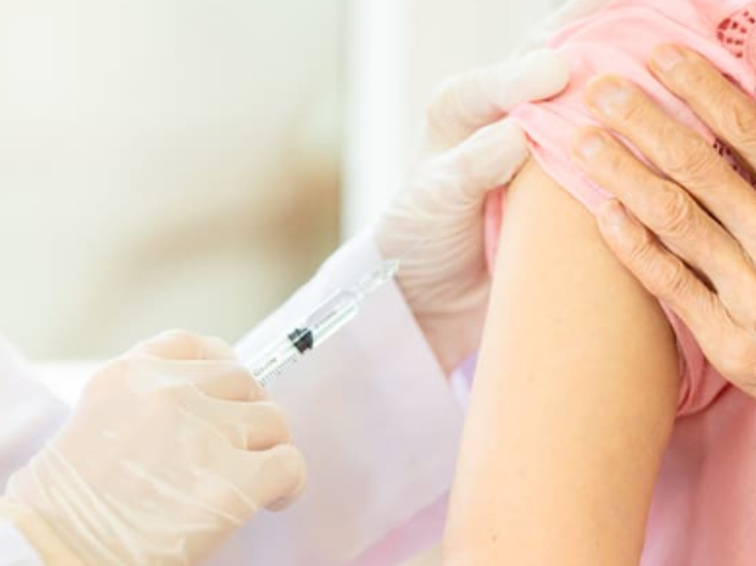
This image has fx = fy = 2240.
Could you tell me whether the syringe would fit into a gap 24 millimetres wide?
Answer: yes
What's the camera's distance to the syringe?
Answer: 847 millimetres
